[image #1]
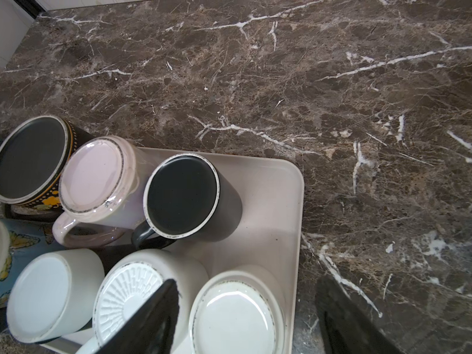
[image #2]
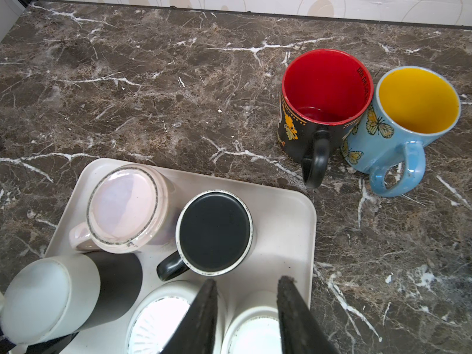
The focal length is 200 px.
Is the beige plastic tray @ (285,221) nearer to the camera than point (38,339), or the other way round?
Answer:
Point (38,339)
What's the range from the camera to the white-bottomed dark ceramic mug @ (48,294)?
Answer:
~7.9 inches
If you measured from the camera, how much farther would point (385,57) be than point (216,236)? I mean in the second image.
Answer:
~6.2 inches
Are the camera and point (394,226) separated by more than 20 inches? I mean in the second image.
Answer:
No
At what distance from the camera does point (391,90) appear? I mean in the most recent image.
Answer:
~9.3 inches
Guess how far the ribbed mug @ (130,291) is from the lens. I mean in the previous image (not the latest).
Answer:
~7.3 inches
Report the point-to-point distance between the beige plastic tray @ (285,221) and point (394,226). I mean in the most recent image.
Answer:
~6.1 inches
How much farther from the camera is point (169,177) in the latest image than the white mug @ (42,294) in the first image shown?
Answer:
5.5 inches
